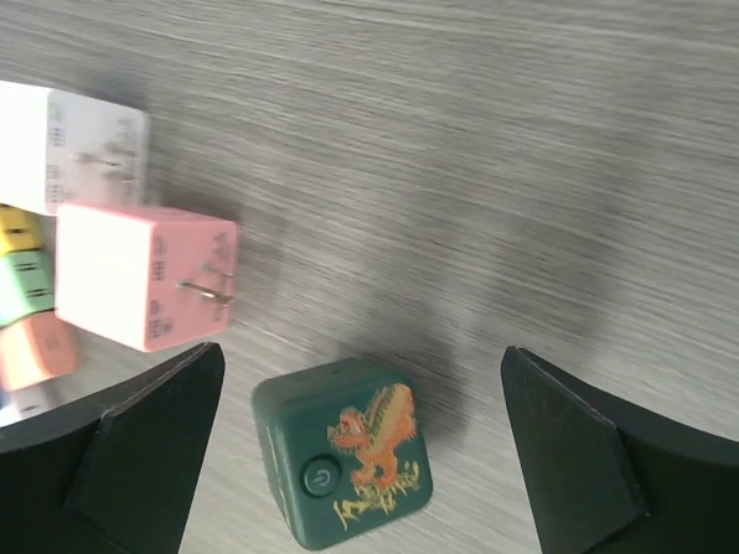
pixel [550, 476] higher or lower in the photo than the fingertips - Lower.
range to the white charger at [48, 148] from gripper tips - 19 centimeters.
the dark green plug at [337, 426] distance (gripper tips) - 4 centimeters.
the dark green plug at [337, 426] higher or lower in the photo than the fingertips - Lower.
